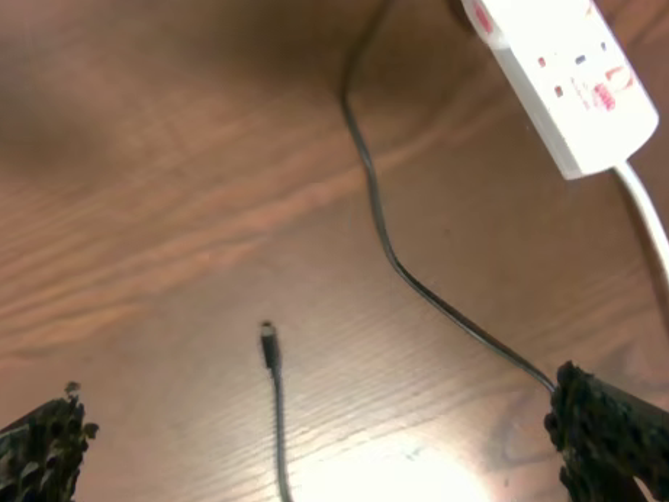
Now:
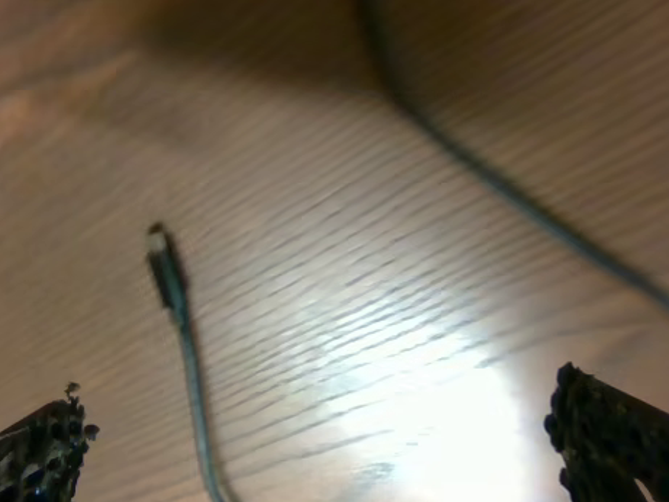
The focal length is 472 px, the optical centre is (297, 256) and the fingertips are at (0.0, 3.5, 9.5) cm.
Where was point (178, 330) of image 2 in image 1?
[272, 383]
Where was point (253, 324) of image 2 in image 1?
[314, 382]
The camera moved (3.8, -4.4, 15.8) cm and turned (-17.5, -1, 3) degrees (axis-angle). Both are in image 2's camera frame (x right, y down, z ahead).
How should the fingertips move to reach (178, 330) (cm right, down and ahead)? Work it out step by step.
Same point in image 1: (272, 383)
Lens distortion: small
Without the rotation = (272, 383) rotated by (17.5, 1, -3) degrees = (284, 237)
Shift in x = 284 − 178 = 106 px
Pixels from centre = 284 − 297 = -13 px
Depth = (focal length × move right − pixels from centre × move ahead) ÷ shift = (472 × 3.8 − (-13) × 15.8) ÷ 106 = (1793.6 − (-205.4)) ÷ 106 = 1999 ÷ 106 = 18.9 cm
Right of the camera = (x − centre x) × depth ÷ focal length = (178 − 297) × 18.9 ÷ 472 = -4.8 cm
Down from the camera = (y − centre y) × depth ÷ focal length = (330 − 256) × 18.9 ÷ 472 = 3.0 cm
Offset = (right, down, depth) − fingertips = (-4.8, 3.0, 18.9) − (0.0, 3.5, 9.5) = (-4.8, -0.5, 9.4) cm
Is that point where the fingertips would close? no
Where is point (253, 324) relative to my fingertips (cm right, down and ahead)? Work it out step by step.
Same point in image 1: (314, 382)
Lens distortion: small
Without the rotation = (314, 382) rotated by (17.5, 1, -3) degrees = (324, 234)
Shift in y = 234 − 324 = -90 px
Pixels from centre = 234 − 256 = -22 px
Depth = (focal length × move down − pixels from centre × move ahead) ÷ shift = (472 × (-4.4) − (-22) × 15.8) ÷ (-90) = (-2076.8 − (-347.6)) ÷ (-90) = -1729.2 ÷ (-90) = 19.2 cm
Right of the camera = (x − centre x) × depth ÷ focal length = (253 − 297) × 19.2 ÷ 472 = -1.8 cm
Down from the camera = (y − centre y) × depth ÷ focal length = (324 − 256) × 19.2 ÷ 472 = 2.8 cm
Offset = (right, down, depth) − fingertips = (-1.8, 2.8, 19.2) − (0.0, 3.5, 9.5) = (-1.8, -0.7, 9.7) cm
Is that point where the fingertips would close? no
